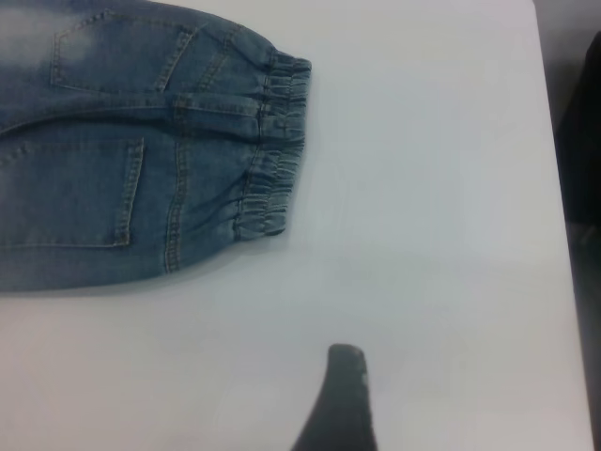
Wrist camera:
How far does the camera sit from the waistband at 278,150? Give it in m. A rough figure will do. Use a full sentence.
The photo places the waistband at 278,150 at a depth of 0.51 metres.

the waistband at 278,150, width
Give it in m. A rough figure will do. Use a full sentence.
For the waistband at 278,150, the width is 0.04 metres.

